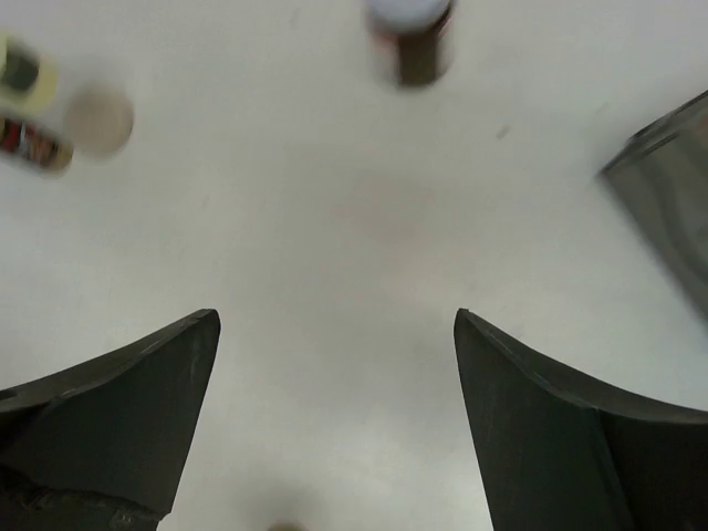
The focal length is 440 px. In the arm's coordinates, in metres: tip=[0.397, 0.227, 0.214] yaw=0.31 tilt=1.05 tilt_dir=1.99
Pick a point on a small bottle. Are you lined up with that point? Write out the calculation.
Small bottle: at (409, 30)
Going straight down, the gripper lands at: (390, 331)
Gap right in the image ≈ 0.022 m
Gap up in the image ≈ 0.196 m
Image right, in the arm's axes = (cos(yaw), sin(yaw)) = (cos(0.31), sin(0.31)) = (0.952, 0.305)
Image up, in the arm's axes = (-sin(yaw), cos(yaw)) = (-0.305, 0.952)
Move = gap right · image right + gap up · image up = 0.022 · (0.952, 0.305) + 0.196 · (-0.305, 0.952) = (-0.039, 0.193) m
Target = tip + move = (0.397, 0.227) + (-0.039, 0.193) = (0.358, 0.420) m
Length of the move = √((-0.039)² + 0.193²) = 0.197 m
Lined up (within 0.02 m)? 0.197 ≥ 0.02, so no
